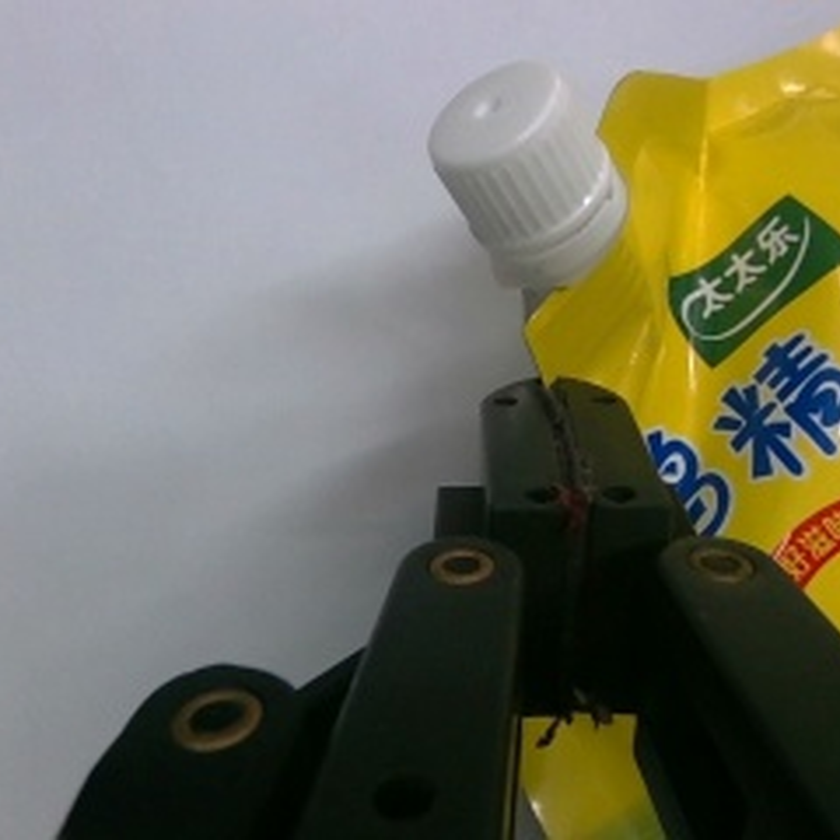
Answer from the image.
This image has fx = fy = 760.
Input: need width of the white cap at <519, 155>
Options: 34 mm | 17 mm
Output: 17 mm
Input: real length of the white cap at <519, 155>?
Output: 25 mm
